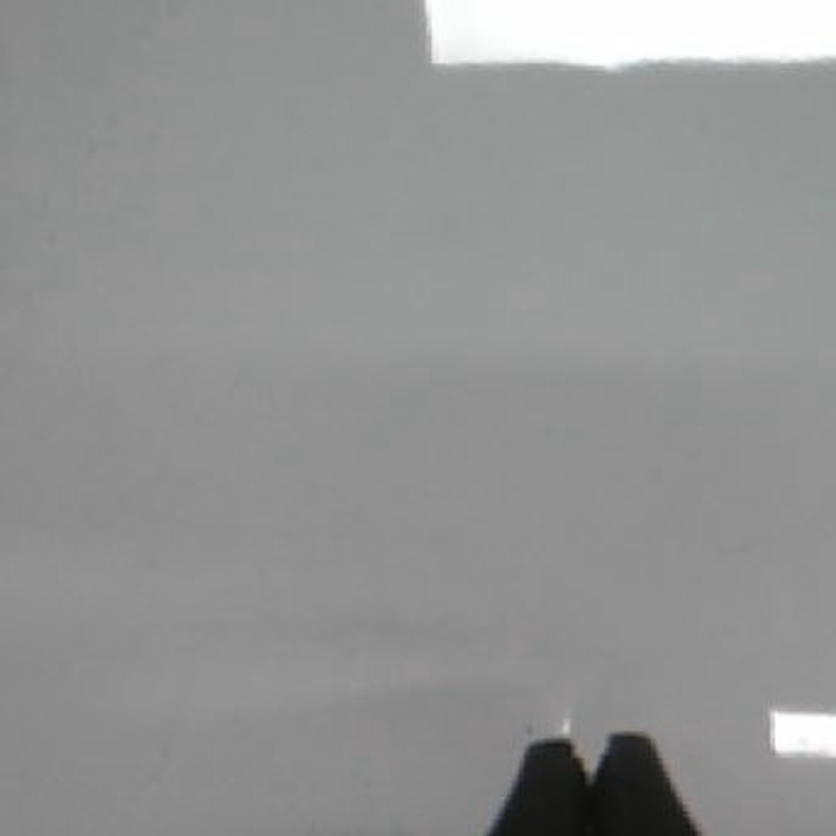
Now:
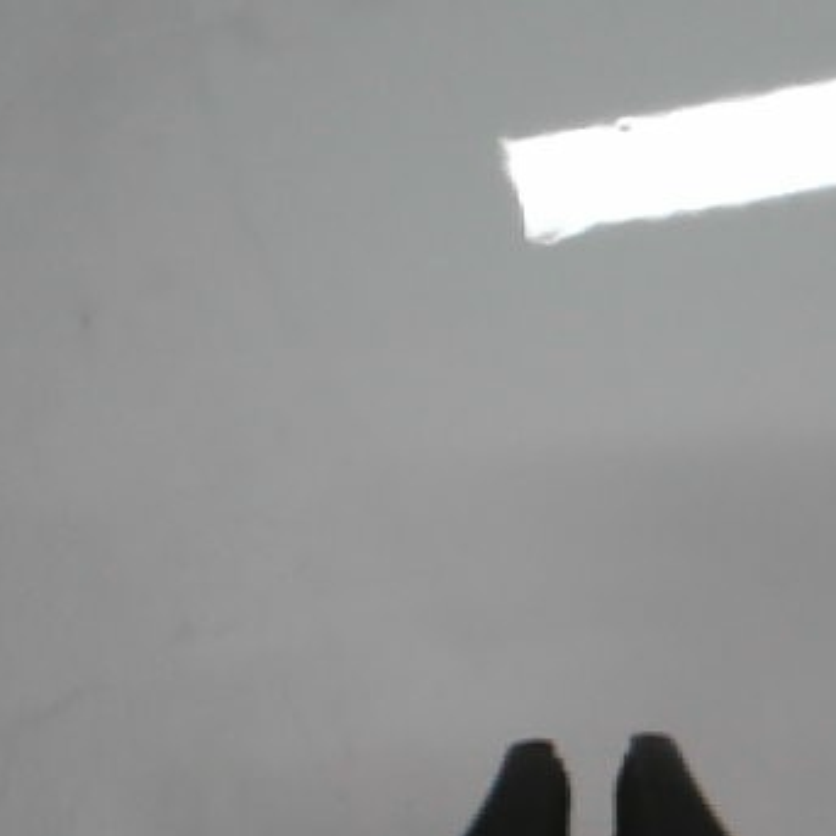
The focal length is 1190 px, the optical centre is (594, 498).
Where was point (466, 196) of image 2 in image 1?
out of view
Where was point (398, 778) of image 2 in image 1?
[109, 148]
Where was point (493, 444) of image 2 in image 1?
out of view
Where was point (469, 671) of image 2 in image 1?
out of view
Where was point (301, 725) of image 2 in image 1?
out of view
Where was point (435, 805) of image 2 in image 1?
[161, 192]
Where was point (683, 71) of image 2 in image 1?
out of view
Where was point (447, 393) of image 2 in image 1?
out of view
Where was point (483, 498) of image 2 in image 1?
out of view
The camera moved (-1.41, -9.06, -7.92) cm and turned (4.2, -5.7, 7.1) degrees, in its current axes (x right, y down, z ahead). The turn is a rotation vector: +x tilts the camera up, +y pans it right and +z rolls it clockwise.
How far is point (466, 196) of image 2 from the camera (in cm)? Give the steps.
In image 1: out of view, so can't triangulate
Depth ≈ 27.3 cm
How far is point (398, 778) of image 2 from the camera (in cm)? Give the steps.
In image 1: (109, 148)
Lens distortion: small
Corrected for the turn = (109, 148) rotated by (-4.2, 5.7, -7.1) degrees = (217, 303)
Shift in y = 303 − 778 = -475 px
Pixels from centre = 303 − 498 = -195 px
Depth = (focal length × move down − pixels from centre × move ahead) ÷ shift = (1190 × (-9.06) − (-195) × (-7.92)) ÷ (-475) = (-10781.4 − 1544.4) ÷ (-475) = -12325.8 ÷ (-475) = 25.9 cm
